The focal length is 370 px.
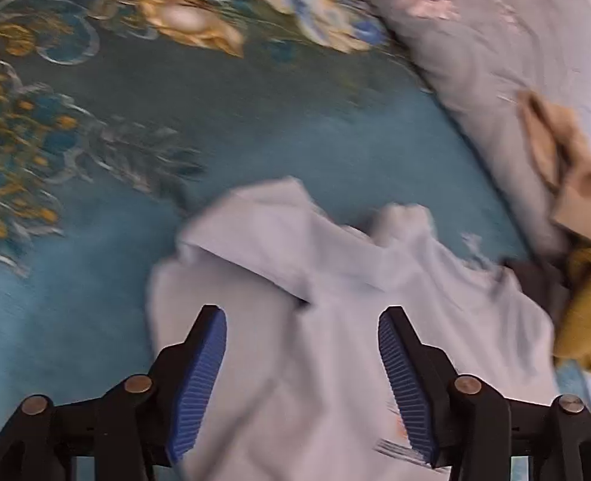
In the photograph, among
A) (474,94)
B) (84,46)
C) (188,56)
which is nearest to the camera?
(84,46)

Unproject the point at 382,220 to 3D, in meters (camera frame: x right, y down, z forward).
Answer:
(0.080, -0.018, 0.328)

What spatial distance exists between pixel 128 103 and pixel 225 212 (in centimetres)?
13.2

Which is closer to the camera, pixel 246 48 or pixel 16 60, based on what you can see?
pixel 16 60

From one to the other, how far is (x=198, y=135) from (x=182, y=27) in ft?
0.433

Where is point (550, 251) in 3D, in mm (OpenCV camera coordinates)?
(354, 21, 423)

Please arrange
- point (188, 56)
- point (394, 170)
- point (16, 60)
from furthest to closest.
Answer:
point (394, 170) → point (188, 56) → point (16, 60)

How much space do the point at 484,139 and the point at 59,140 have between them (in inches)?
19.15

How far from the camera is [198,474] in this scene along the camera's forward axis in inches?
7.92

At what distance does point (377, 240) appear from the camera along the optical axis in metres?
0.312

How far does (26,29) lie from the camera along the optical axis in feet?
0.724

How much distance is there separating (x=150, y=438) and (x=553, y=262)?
50.6 centimetres

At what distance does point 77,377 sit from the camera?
187 millimetres

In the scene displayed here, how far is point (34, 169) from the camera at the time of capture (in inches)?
8.11

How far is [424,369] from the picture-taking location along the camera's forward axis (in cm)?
8.5

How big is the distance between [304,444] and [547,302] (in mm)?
342

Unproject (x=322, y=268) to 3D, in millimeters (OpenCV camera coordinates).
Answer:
(21, 22, 286)

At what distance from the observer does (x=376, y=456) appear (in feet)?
0.847

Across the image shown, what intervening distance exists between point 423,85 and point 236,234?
38.3 cm

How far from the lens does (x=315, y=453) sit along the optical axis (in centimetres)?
23.7

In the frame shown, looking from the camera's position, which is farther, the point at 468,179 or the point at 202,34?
the point at 468,179

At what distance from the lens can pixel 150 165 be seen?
0.254 metres
